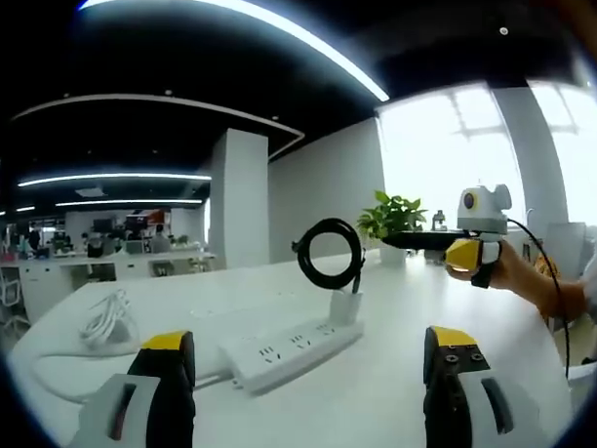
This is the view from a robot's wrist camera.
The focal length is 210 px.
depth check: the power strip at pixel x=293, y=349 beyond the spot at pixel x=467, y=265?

yes

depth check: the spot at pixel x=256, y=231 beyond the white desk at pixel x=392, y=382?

yes

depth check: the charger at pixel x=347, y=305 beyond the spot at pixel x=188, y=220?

no

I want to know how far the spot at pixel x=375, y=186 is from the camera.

252.1 cm

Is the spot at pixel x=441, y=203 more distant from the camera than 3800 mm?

no

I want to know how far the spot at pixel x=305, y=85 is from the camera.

218.0 cm

